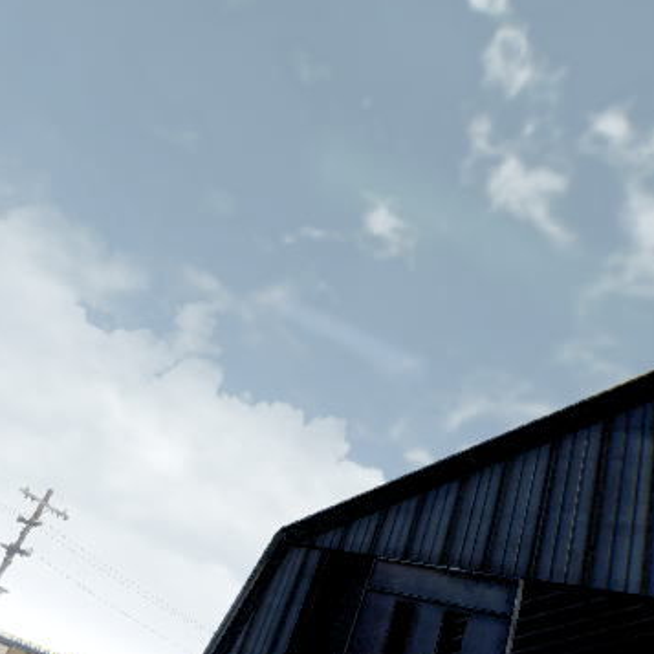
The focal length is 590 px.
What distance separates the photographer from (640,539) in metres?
14.7

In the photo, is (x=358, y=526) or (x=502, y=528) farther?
(x=358, y=526)

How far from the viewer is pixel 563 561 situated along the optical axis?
15.3 meters

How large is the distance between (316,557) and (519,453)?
24.7 feet

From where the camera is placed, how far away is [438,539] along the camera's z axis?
57.8 ft

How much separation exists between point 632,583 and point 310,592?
925cm

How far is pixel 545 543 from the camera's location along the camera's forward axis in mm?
15847

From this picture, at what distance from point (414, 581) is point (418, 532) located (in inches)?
66.7

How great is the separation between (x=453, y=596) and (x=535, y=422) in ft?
18.8

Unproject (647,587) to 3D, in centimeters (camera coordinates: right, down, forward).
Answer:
(726, 613, 1388)

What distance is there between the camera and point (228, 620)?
63.7 ft

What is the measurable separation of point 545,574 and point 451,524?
122 inches

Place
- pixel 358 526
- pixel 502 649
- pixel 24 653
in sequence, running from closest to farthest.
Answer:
1. pixel 502 649
2. pixel 358 526
3. pixel 24 653

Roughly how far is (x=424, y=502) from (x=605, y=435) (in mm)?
5541

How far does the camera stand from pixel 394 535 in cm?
1853

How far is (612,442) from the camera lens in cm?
1690

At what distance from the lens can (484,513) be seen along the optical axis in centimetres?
1741

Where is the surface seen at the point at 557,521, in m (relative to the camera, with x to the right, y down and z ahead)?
(6.08, 5.38, 16.10)

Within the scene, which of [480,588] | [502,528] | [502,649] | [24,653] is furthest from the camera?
[24,653]

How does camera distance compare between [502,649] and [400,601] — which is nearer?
[502,649]

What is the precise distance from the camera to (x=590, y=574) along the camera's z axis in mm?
14700

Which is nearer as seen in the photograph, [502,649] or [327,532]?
[502,649]

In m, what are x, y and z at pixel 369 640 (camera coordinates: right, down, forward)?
(1.16, 9.18, 16.28)
